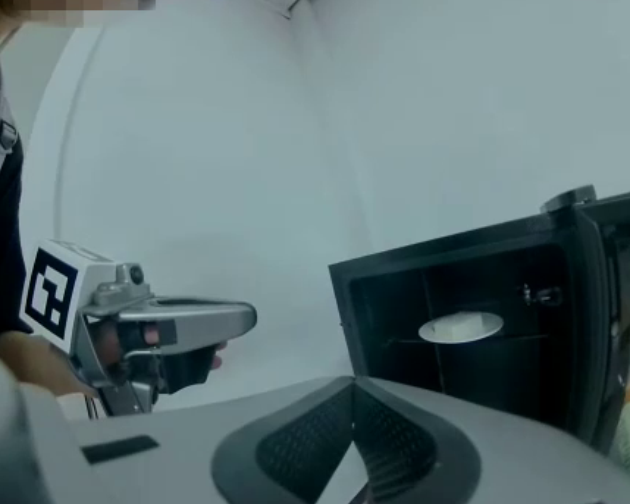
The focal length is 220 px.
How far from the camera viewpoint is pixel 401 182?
79.5 centimetres

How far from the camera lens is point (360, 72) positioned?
877 mm

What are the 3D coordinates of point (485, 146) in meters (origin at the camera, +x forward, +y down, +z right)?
(0.559, -0.364, 0.534)

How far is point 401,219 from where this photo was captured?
2.665 ft

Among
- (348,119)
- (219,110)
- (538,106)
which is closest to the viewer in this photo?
(538,106)

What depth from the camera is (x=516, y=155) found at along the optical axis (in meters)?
0.491

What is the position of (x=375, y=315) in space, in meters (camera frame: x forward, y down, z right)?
(0.394, 0.119, 0.111)

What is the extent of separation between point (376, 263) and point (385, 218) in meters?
0.591

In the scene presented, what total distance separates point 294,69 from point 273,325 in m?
1.256

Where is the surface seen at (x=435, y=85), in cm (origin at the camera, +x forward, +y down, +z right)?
(65.1, -63.6, 41.3)

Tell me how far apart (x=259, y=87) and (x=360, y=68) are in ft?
1.521

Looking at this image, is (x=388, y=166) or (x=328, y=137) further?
(x=328, y=137)

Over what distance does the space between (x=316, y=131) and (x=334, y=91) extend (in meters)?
0.229

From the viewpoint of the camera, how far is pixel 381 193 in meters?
0.867

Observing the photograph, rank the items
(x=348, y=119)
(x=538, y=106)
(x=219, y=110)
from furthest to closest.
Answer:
(x=348, y=119)
(x=219, y=110)
(x=538, y=106)

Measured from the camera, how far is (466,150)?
0.608 m

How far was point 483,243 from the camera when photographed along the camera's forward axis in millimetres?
210

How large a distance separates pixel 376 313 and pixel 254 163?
2.226ft

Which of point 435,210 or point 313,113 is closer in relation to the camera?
point 435,210

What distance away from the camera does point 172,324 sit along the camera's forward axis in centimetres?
15.8

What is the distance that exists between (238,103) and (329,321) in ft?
3.014

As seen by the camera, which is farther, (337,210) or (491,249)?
(337,210)

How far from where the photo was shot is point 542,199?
44.7cm
